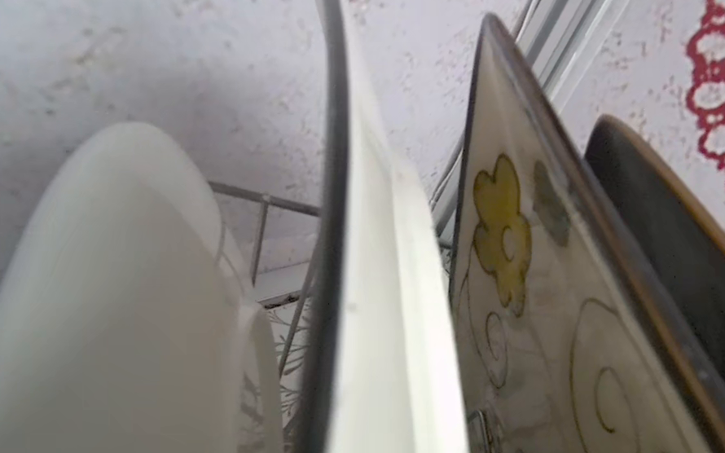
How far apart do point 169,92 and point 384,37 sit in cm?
12.9

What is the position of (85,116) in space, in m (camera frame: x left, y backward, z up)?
(0.121, -0.277, 0.043)

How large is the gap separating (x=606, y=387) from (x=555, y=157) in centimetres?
4.6

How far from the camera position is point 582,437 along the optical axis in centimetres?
12.2

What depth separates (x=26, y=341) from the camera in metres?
0.081

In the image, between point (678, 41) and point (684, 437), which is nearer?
point (684, 437)

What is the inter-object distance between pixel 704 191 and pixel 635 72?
9.3cm

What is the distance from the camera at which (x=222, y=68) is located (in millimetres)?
300

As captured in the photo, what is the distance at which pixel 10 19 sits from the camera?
237 millimetres

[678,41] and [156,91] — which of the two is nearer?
[156,91]

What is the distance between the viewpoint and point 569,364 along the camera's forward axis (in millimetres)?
128

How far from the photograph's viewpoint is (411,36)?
1.182 feet

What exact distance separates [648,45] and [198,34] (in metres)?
0.292

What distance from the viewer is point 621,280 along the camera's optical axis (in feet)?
0.281

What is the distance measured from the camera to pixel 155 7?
10.39 inches

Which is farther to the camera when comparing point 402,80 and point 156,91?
point 402,80

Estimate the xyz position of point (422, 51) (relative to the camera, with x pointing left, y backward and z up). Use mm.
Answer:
(-42, -377, 105)
